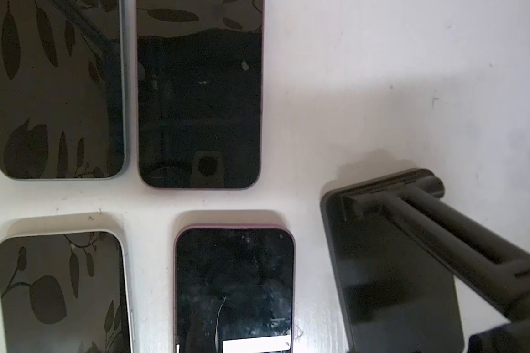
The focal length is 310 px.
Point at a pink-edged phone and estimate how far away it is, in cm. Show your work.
Position in the image: (233, 340)
Edge pixels: (175, 347), (290, 347)
Apparent size = 290 - 175 = 115 px
True size: about 7.0 cm
Distance = focal length * true size / apparent size = 310 * 7.0 / 115 = 18.9 cm
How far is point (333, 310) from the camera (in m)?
0.194
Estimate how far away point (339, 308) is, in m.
0.194
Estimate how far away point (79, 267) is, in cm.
17.3
